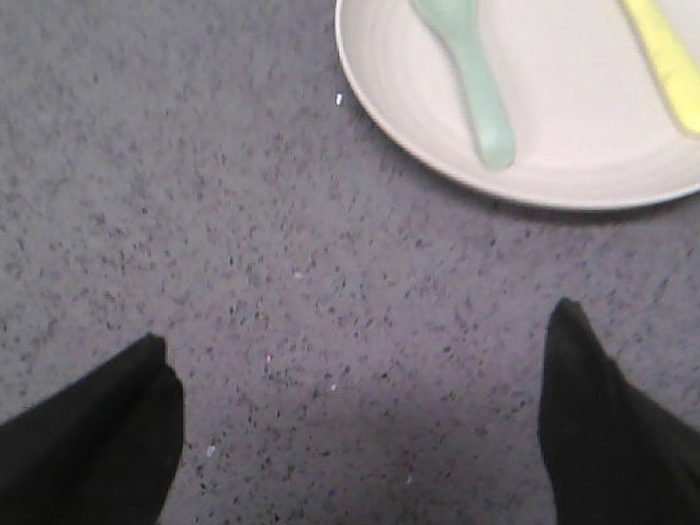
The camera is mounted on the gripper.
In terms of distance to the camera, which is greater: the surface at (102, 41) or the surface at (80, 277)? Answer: the surface at (102, 41)
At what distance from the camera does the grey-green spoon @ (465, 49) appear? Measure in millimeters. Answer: about 329 mm
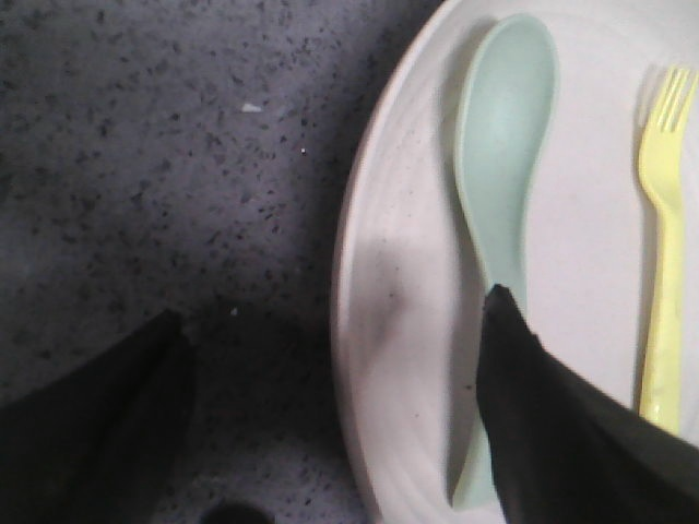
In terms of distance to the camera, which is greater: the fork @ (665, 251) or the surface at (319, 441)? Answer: the fork @ (665, 251)
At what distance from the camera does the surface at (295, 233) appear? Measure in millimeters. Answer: about 154 mm
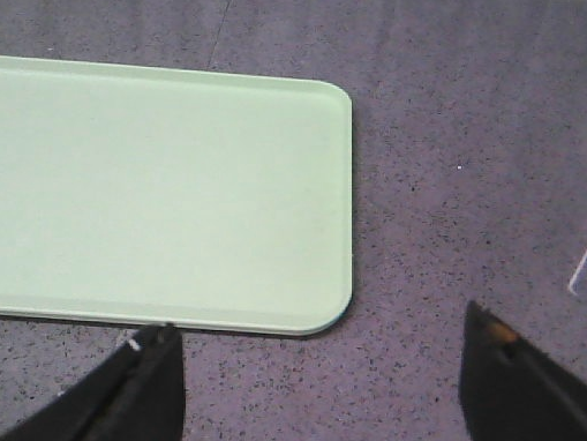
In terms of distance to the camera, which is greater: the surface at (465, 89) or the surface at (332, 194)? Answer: the surface at (465, 89)
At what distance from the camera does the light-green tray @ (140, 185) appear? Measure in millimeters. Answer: about 418 mm
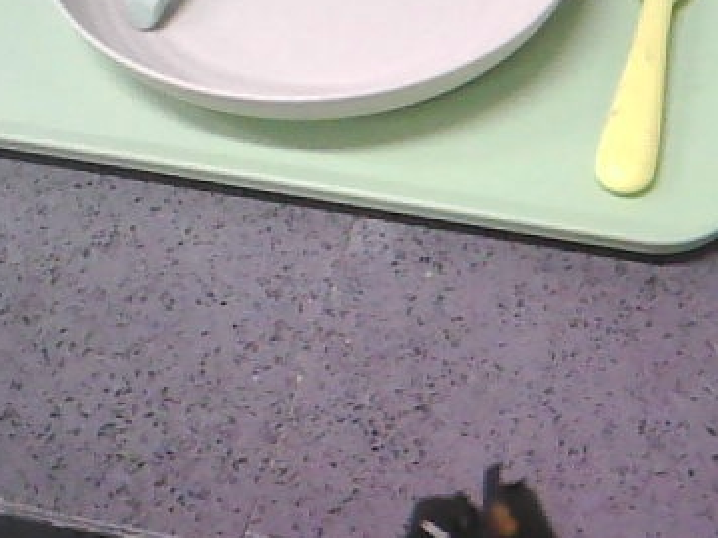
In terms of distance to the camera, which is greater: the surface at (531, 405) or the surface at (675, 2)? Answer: the surface at (675, 2)
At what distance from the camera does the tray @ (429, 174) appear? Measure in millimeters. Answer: about 363 mm
